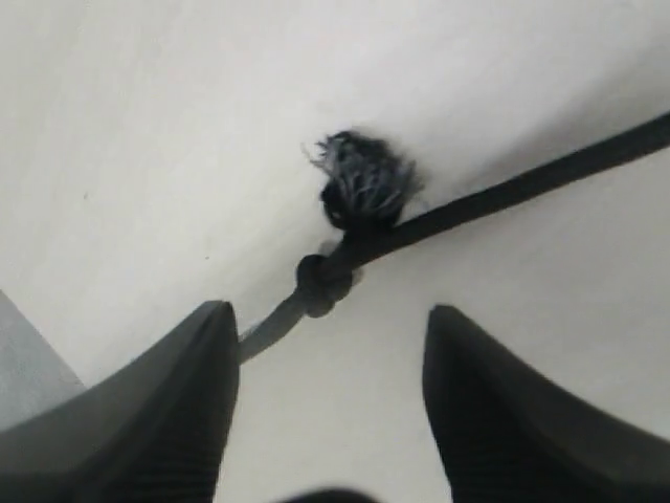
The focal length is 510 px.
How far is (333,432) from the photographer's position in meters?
0.22

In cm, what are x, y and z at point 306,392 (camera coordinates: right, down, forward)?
(-1.1, 7.0, 22.1)

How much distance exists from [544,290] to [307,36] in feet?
0.37

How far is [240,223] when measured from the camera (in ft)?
0.68

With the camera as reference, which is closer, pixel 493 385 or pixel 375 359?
pixel 493 385

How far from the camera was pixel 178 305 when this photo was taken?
23.7cm

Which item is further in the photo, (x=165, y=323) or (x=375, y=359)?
(x=165, y=323)

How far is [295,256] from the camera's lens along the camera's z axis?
20.0 cm

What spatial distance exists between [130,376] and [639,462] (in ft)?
0.24

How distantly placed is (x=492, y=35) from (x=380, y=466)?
0.560 feet

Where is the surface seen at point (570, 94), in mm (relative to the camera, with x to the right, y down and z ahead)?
(65, -36, 143)

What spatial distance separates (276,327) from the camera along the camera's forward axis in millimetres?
214

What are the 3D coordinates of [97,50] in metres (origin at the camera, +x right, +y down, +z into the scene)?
(-0.094, -0.071, 0.209)

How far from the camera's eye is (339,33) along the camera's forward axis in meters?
0.17

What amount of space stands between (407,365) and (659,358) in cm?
8.0

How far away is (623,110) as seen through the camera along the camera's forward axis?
0.14 m

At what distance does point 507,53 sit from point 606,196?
49 mm

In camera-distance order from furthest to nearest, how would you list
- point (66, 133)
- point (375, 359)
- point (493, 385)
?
point (66, 133)
point (375, 359)
point (493, 385)

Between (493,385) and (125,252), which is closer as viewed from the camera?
(493,385)

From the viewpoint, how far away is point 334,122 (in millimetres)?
175

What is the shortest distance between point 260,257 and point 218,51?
3.11 inches

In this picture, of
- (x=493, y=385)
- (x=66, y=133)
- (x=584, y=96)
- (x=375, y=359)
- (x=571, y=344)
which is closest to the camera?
(x=493, y=385)

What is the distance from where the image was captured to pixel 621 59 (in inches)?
5.32
